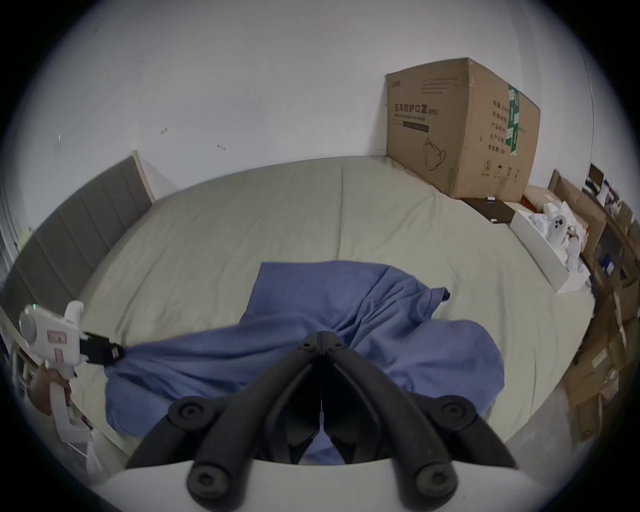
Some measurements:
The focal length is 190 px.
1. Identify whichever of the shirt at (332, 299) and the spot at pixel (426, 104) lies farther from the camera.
The spot at pixel (426, 104), I'd say.
